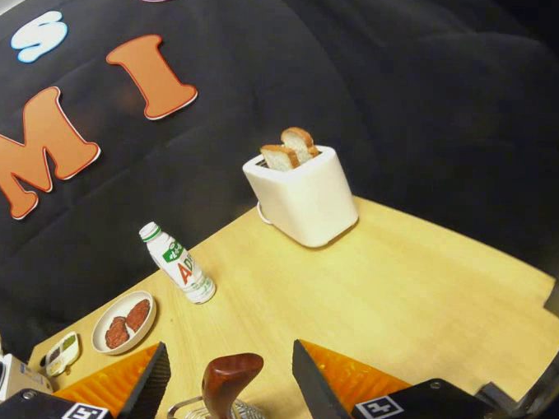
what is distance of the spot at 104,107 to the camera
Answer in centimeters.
I'd estimate 53.8 centimeters.
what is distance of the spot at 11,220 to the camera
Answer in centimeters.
I'd estimate 47.3 centimeters.
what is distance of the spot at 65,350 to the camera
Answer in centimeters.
I'd estimate 41.4 centimeters.
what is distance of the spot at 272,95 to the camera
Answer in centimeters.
I'd estimate 73.5 centimeters.
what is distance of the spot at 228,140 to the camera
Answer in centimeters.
I'd estimate 72.0 centimeters.
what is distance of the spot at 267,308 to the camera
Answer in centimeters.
I'd estimate 36.7 centimeters.
